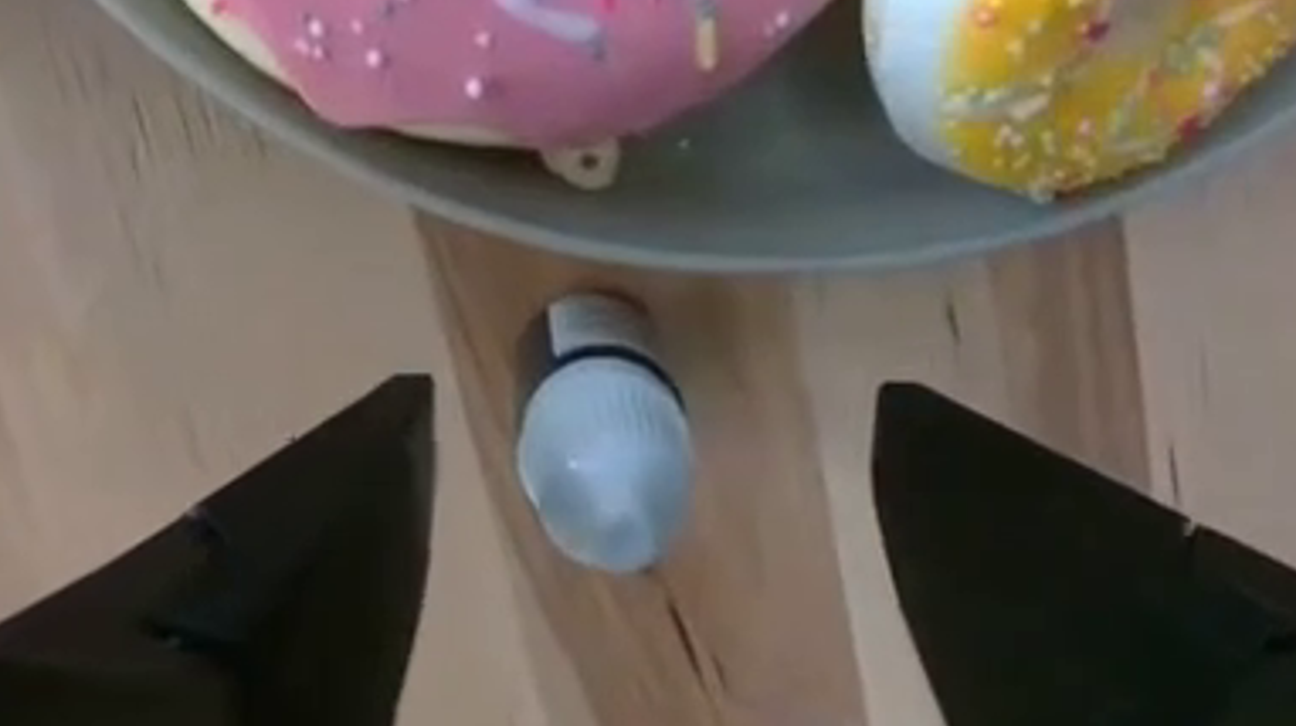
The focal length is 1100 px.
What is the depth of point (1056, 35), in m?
0.092
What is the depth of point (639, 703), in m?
0.151
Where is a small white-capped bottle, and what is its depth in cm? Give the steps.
Location: (602, 456)
Opposite edges: (520, 434), (687, 434)
Span in pixels = 687 - 520 = 167 px
Physical span: about 1.6 cm
Distance = focal length * physical span / span in pixels = 1100 * 1.6 / 167 = 10.5 cm
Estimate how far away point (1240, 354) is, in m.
0.144
